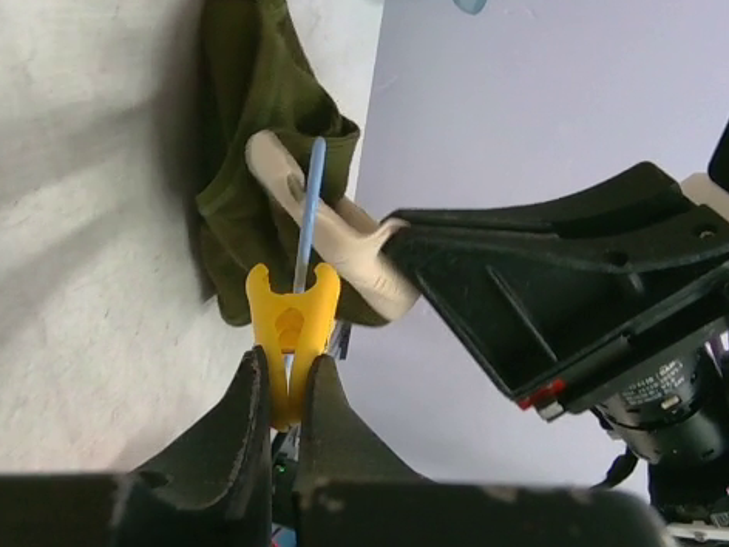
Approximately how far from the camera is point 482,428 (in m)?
0.838

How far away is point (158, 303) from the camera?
0.862 feet

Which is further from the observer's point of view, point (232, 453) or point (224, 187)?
point (224, 187)

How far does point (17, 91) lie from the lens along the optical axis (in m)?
0.154

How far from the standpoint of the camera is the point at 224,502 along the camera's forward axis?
0.058 metres

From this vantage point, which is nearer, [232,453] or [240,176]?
[232,453]

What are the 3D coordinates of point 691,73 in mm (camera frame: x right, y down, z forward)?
(322, -197, 627)

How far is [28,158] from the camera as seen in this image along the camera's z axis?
0.163m

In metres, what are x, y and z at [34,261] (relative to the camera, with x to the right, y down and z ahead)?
(-0.099, -0.004, 0.175)

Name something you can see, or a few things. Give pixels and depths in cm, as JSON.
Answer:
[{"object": "yellow clip", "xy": [291, 319], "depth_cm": 16.0}]

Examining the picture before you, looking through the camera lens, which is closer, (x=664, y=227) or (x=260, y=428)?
(x=260, y=428)

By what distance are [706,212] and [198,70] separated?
204mm

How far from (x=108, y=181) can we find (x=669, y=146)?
616mm

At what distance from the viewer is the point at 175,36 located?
0.226 meters

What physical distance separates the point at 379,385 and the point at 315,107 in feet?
2.124

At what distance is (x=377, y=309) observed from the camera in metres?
0.231

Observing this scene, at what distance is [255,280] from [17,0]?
0.093 m

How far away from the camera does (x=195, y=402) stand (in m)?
0.334
